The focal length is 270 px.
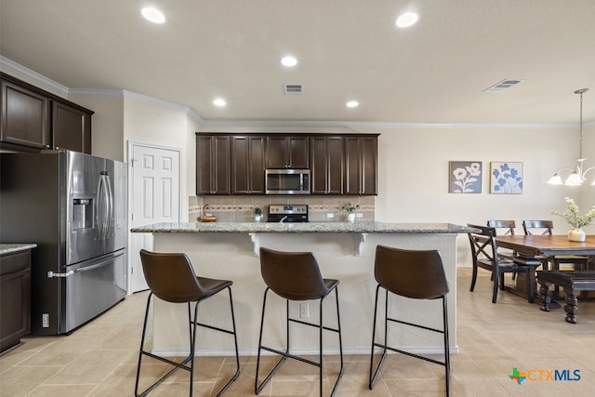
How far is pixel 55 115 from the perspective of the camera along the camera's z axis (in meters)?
2.98

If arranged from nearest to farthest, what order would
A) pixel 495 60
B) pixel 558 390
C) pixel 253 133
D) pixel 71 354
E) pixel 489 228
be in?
pixel 558 390 < pixel 71 354 < pixel 495 60 < pixel 489 228 < pixel 253 133

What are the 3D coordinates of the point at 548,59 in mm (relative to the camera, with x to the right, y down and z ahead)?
(2390, -1325, 2598)

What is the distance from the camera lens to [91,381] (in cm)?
187

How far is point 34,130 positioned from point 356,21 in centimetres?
327

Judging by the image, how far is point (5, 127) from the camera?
2.51 m

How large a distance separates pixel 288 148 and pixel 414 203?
98.4 inches

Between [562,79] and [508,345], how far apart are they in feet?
9.62

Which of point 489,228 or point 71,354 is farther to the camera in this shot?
point 489,228

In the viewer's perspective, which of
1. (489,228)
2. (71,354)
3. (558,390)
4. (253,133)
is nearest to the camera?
(558,390)

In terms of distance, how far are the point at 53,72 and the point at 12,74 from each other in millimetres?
332

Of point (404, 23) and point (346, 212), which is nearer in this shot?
point (404, 23)

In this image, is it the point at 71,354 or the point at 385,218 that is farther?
the point at 385,218

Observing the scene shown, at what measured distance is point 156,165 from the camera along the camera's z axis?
12.5ft

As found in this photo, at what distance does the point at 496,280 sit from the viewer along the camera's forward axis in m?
3.29

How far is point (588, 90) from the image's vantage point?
3.37 meters

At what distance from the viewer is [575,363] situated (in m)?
2.06

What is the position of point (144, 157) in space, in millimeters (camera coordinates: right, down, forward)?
(-2056, -550, 3676)

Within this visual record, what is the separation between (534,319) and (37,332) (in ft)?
15.7

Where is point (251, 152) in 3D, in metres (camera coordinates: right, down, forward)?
(-0.78, -0.77, 4.62)

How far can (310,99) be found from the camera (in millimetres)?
3771

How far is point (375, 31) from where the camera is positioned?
2.19 metres

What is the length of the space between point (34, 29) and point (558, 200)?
7.56 m
